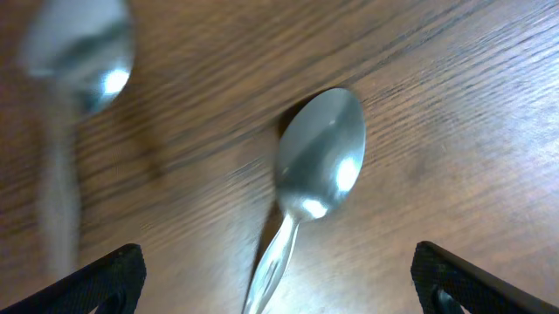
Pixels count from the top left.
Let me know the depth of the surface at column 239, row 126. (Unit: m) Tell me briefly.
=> The camera sees the surface at column 239, row 126 at a depth of 0.100 meters.
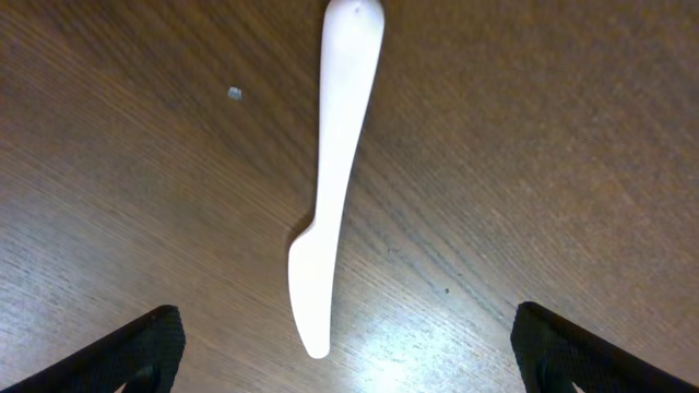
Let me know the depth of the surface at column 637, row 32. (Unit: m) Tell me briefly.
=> The camera sees the surface at column 637, row 32 at a depth of 0.137 meters.
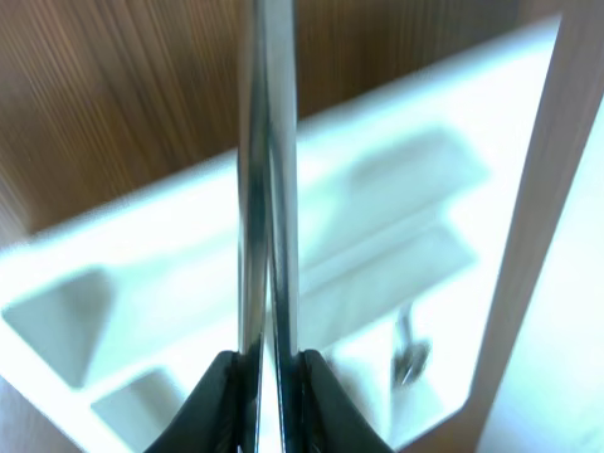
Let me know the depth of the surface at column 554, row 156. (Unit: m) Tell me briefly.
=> The camera sees the surface at column 554, row 156 at a depth of 0.416 meters.
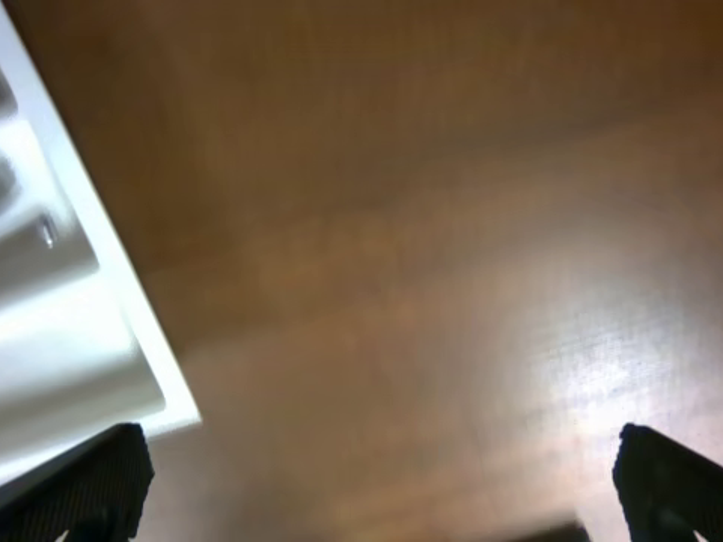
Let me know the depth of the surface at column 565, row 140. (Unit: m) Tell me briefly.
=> The camera sees the surface at column 565, row 140 at a depth of 0.334 meters.
